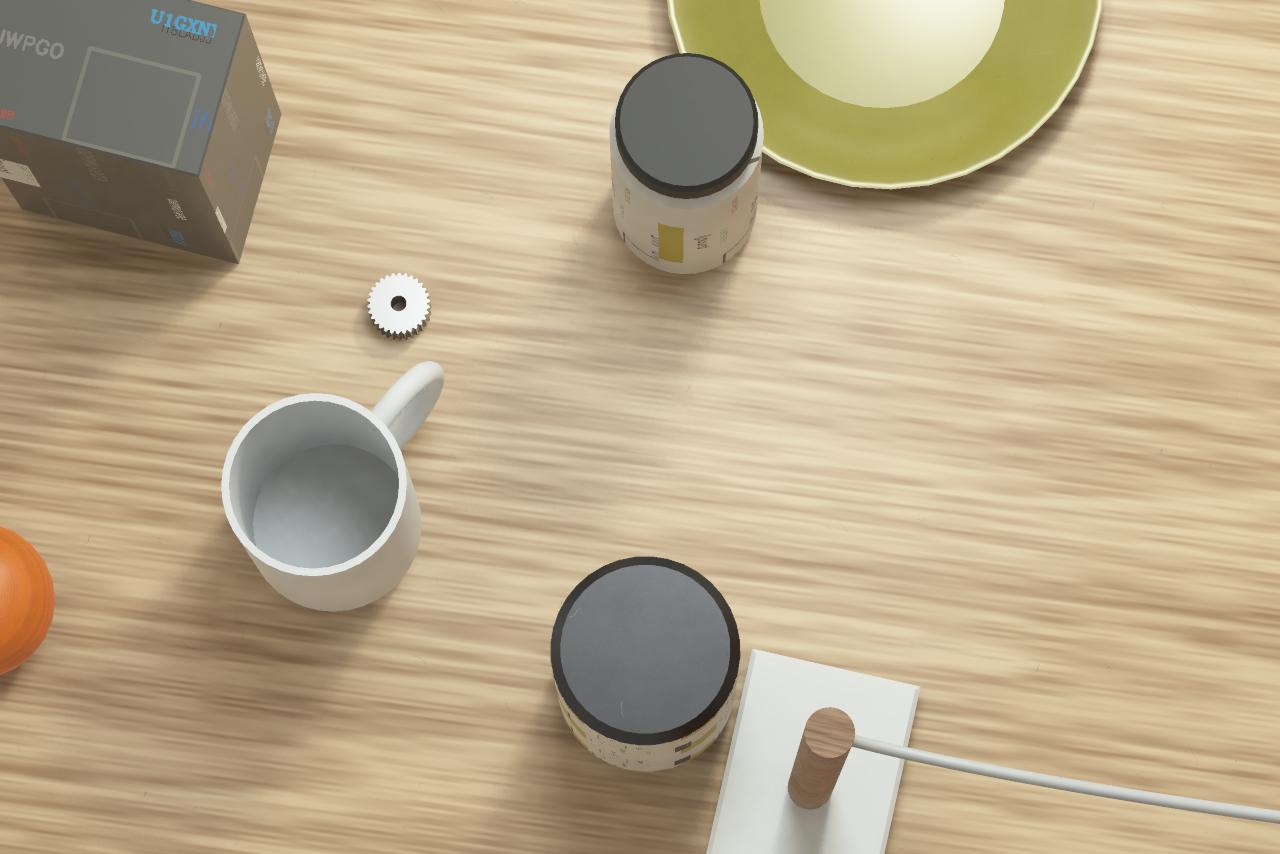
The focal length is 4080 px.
Let me know the depth of the gear located at (x=394, y=295).
Answer: Approximately 1.71 metres.
What distance separates the jar located at (x=685, y=163) from the camera?
Answer: Approximately 1.58 metres.
Check whether the distance from the camera to the mug located at (x=330, y=492) is below 4 metres.
Answer: Yes.
Depth reading at the spot at (x=664, y=771)?
Answer: Approximately 1.68 metres.
Can you measure the mug located at (x=330, y=492) to the jar located at (x=685, y=163)?
Answer: Approximately 0.23 metres.
In this picture, how far from the camera is the box located at (x=136, y=118)?
Answer: Approximately 1.58 metres.
